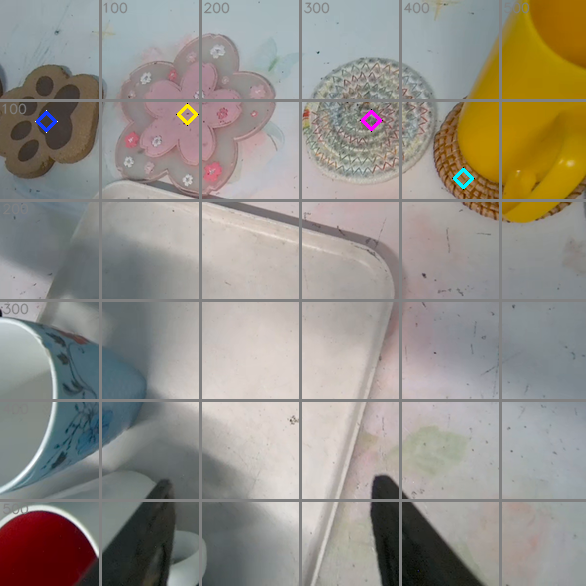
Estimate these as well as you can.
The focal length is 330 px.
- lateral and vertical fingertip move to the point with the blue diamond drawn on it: 220 mm to the left, 93 mm up.
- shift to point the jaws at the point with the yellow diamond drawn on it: 72 mm to the left, 98 mm up.
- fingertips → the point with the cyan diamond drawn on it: 256 mm.
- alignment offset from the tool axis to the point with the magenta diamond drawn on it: 88 mm to the right, 93 mm up.
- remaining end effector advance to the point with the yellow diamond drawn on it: 292 mm.
